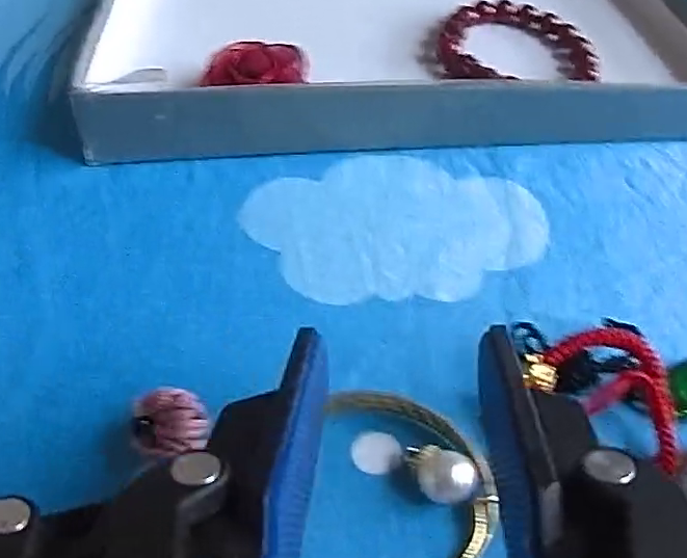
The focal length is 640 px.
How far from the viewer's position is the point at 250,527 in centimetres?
7.7

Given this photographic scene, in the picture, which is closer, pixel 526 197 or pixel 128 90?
pixel 128 90

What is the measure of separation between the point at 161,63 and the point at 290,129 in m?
0.083

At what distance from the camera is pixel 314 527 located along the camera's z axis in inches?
5.97

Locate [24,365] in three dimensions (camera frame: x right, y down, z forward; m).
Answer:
(-0.094, 0.028, 0.172)

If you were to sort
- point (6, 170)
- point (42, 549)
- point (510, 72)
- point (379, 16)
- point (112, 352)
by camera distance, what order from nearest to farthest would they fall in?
point (42, 549), point (112, 352), point (6, 170), point (510, 72), point (379, 16)

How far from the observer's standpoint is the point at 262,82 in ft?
0.734

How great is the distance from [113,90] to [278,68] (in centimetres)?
6.2

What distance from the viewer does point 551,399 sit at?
9.4cm

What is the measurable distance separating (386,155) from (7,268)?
0.141 metres

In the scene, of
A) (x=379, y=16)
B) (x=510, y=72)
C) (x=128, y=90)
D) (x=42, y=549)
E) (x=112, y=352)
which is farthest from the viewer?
(x=379, y=16)

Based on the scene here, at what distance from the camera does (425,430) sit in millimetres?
169

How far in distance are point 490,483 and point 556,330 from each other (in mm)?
56

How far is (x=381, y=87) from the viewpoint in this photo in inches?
8.25

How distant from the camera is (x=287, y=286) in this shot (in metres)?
0.196

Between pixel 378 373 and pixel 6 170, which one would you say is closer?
pixel 378 373

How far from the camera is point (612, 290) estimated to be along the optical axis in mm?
200

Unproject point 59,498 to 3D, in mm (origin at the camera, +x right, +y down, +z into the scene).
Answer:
(-75, 59, 150)

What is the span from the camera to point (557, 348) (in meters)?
0.172

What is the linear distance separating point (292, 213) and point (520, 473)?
146mm

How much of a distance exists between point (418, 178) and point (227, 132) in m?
0.070

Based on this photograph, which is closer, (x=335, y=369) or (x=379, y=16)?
(x=335, y=369)

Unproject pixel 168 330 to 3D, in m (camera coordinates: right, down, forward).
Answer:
(-0.051, 0.016, 0.184)
